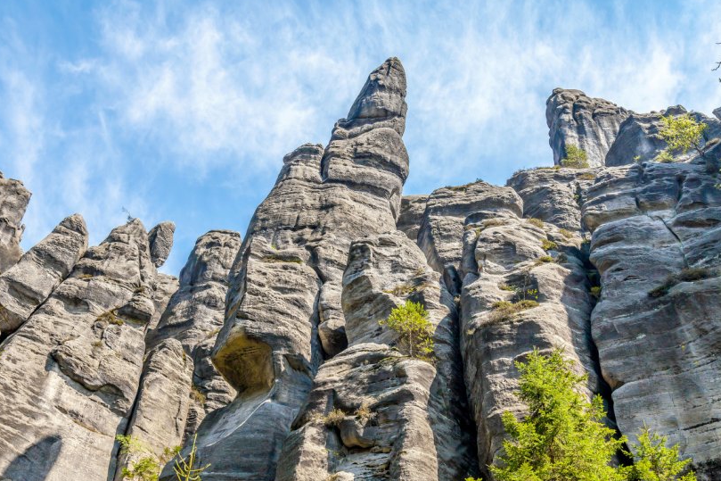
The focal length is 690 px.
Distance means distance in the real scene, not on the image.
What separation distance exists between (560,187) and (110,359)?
39.1 meters

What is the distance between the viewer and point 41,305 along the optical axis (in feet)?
154

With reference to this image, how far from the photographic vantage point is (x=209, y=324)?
58513mm

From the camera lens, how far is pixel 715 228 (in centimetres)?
3626

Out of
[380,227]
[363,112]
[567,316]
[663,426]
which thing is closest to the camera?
[663,426]

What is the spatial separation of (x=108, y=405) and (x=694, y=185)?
3856 cm

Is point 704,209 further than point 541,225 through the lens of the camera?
No

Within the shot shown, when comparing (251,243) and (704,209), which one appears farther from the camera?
(251,243)

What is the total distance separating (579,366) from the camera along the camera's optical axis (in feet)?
101

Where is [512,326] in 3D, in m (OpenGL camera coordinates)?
(7.04, -3.98, -32.29)

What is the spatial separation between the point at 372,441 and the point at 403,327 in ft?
22.1

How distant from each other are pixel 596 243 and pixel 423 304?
10.3 meters

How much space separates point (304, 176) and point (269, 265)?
54.4 feet

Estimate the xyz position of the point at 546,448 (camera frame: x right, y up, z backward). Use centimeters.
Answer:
(631, -703, -2351)

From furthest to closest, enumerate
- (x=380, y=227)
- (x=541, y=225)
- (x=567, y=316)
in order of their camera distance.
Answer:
1. (x=380, y=227)
2. (x=541, y=225)
3. (x=567, y=316)

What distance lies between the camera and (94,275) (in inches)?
1998

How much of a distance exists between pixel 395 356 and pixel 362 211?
2418 cm

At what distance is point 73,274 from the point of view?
5059cm

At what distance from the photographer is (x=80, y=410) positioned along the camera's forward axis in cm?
4163

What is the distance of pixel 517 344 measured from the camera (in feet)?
103

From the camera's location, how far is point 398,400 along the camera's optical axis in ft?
97.0

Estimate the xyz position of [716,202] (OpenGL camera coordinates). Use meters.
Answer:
(20.58, 2.21, -40.19)

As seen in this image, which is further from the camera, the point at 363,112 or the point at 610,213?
the point at 363,112
